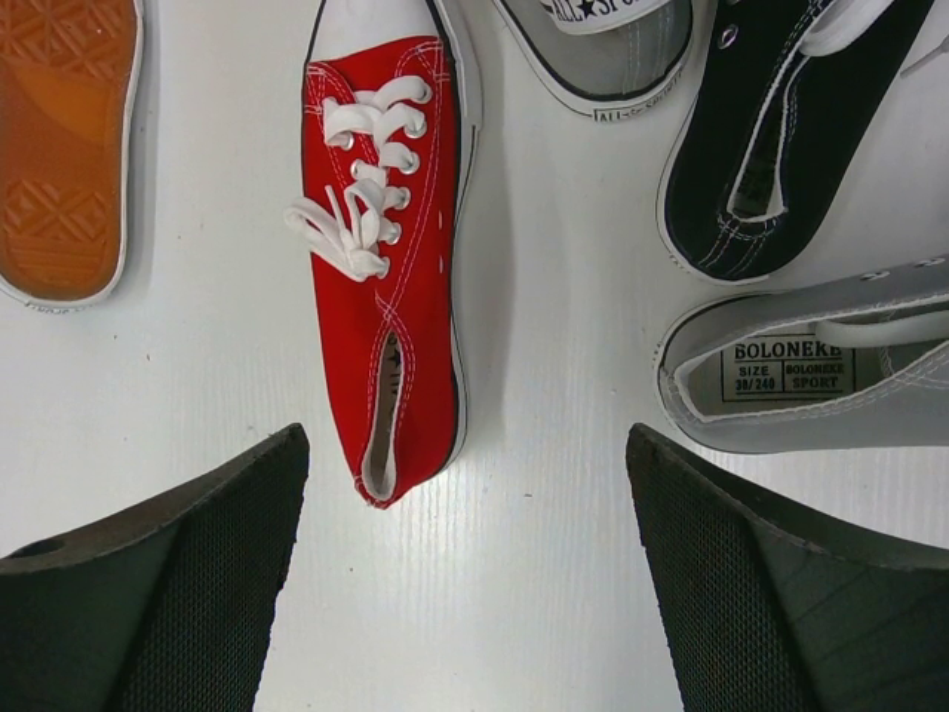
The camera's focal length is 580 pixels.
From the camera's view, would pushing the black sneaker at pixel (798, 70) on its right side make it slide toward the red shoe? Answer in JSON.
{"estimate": "yes"}
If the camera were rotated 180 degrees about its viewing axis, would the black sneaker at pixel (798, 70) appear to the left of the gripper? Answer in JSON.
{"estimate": "yes"}
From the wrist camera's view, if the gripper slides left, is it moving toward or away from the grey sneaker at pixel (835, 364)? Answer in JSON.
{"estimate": "away from"}
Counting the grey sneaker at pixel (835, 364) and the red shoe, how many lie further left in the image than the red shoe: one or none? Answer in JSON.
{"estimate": "none"}
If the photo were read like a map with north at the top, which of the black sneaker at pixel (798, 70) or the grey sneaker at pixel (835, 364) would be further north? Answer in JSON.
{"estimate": "the black sneaker"}
